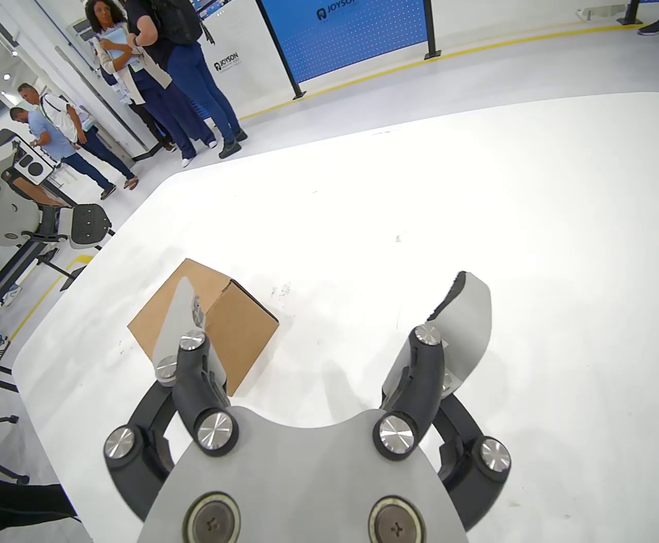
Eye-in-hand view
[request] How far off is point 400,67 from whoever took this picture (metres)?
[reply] Around 2.282 meters.
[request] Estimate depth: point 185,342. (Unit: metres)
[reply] Around 0.086 meters.
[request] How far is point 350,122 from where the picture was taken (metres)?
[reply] Around 1.997 meters.
